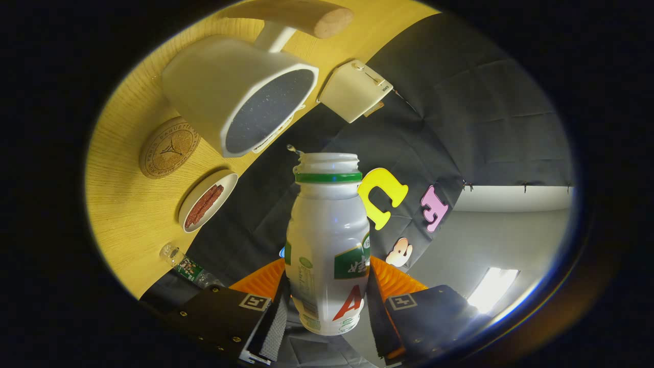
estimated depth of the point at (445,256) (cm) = 127.1
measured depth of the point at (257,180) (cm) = 66.0
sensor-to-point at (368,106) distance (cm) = 45.0
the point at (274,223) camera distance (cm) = 68.1
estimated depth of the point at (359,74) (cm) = 35.3
